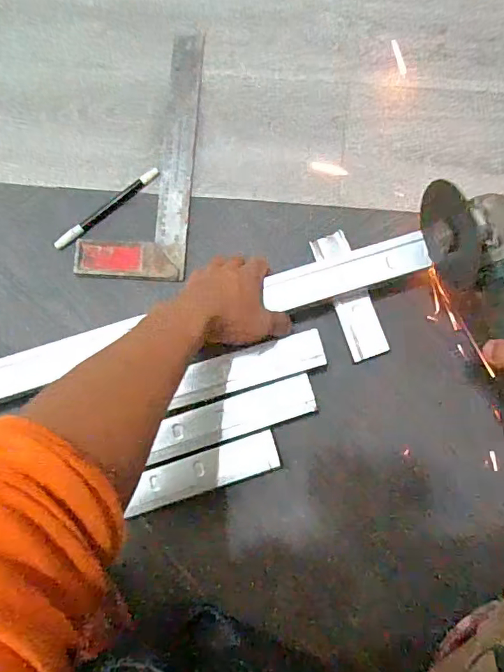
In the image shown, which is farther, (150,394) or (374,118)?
(374,118)

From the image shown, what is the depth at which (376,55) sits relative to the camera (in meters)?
0.588

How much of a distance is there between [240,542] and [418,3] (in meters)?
0.659

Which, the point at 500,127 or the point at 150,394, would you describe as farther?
the point at 500,127

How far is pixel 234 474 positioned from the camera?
19.75 inches

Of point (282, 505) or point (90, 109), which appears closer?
point (282, 505)

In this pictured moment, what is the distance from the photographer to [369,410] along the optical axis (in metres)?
0.542

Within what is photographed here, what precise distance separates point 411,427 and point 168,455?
0.264 m

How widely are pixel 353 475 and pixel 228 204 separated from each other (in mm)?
337

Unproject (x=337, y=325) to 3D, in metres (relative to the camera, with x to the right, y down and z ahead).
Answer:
(0.093, -0.011, 0.537)

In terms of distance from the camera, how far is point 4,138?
60.2cm

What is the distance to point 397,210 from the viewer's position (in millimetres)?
561

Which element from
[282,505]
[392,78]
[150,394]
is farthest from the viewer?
[392,78]

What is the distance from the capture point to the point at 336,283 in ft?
1.710

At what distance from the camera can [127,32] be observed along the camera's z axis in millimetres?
612

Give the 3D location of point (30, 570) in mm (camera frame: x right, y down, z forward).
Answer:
(-83, 88, 186)

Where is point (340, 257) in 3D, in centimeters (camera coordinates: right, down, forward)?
(9.5, -8.4, 53.3)

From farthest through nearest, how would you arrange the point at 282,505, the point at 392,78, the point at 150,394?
the point at 392,78 → the point at 282,505 → the point at 150,394

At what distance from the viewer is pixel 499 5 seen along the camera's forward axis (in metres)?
0.577

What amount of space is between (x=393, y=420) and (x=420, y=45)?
442mm

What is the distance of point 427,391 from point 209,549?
11.26 inches

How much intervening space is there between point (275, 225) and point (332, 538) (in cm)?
35.0

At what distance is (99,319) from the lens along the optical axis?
1.843 feet
